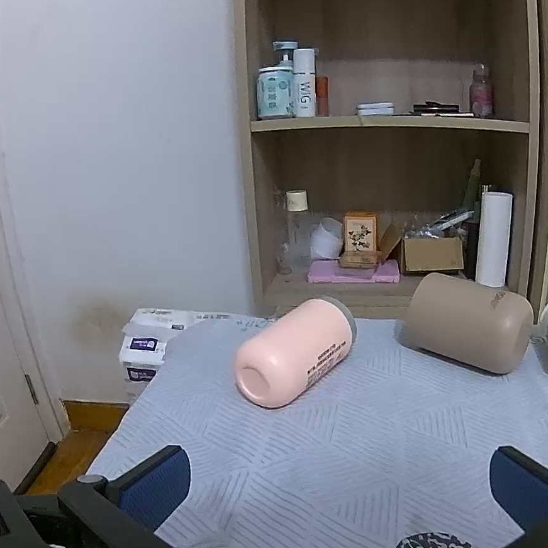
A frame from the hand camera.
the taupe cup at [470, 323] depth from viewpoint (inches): 16
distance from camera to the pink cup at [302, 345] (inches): 15
